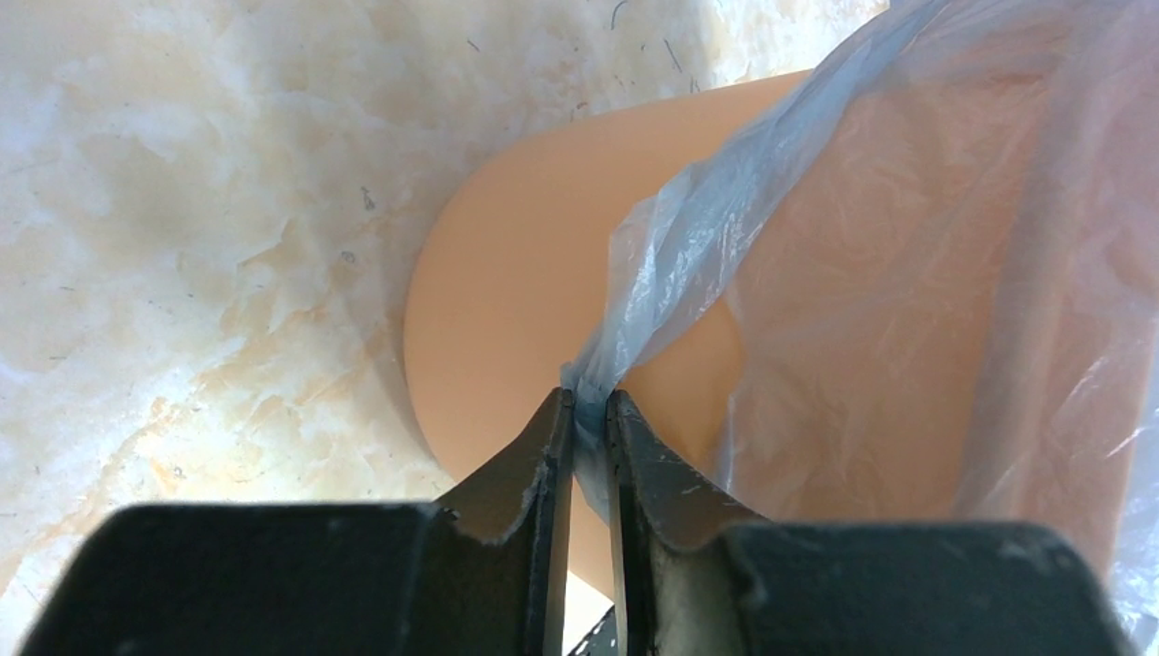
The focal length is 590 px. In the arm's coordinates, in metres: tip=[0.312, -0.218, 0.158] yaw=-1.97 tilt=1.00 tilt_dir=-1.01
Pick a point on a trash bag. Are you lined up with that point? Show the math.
Trash bag: at (915, 224)
Spot straight below the gripper: (362, 344)
Gap right in the image ≈ 0.051 m
Gap up in the image ≈ 0.046 m
Image right, in the arm's axes = (cos(yaw), sin(yaw)) = (cos(-1.97), sin(-1.97)) = (-0.389, -0.921)
Image up, in the arm's axes = (-sin(yaw), cos(yaw)) = (0.921, -0.389)
Move = gap right × image right + gap up × image up = 0.051 × (-0.389, -0.921) + 0.046 × (0.921, -0.389) = (0.023, -0.065) m
Target = tip + move = (0.312, -0.218) + (0.023, -0.065) = (0.335, -0.283) m
Length of the move = √(0.023² + (-0.065)²) = 0.069 m
Lined up (within 0.02 m)? 0.069 ≥ 0.02, so no
